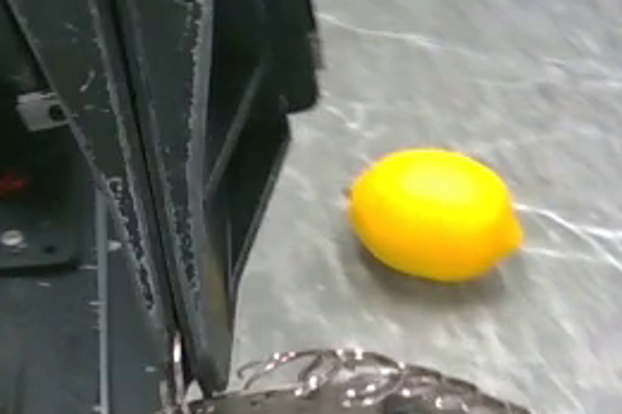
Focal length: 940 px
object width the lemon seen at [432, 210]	8.3 centimeters
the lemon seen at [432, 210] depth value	46.9 centimeters
